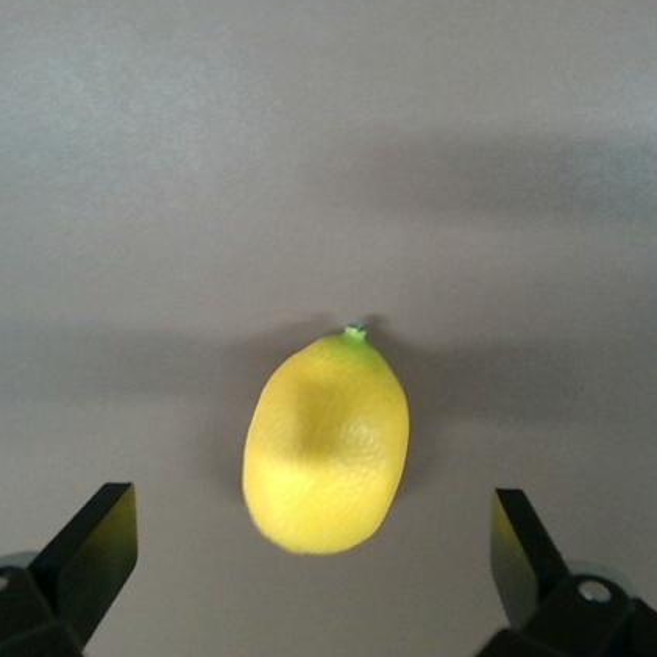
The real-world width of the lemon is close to 60mm.
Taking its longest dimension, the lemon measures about 87mm.
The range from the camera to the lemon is 212mm.
